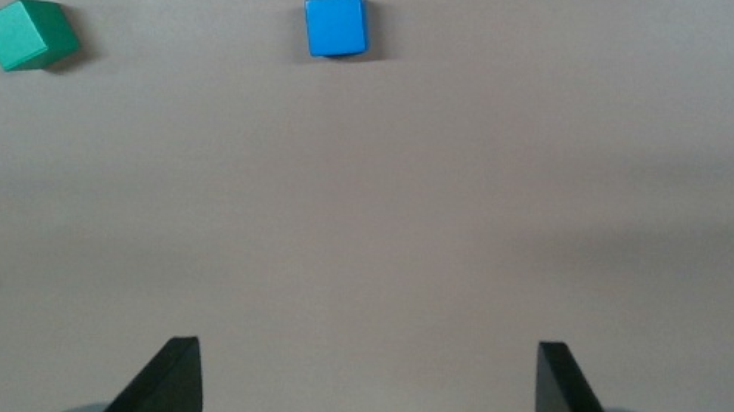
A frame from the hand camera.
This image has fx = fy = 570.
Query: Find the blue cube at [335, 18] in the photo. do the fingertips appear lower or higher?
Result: lower
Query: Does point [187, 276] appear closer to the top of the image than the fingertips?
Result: yes
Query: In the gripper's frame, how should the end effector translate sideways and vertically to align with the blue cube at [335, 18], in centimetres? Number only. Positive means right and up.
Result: -5.2, 13.1
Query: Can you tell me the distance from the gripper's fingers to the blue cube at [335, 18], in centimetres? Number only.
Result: 37.2
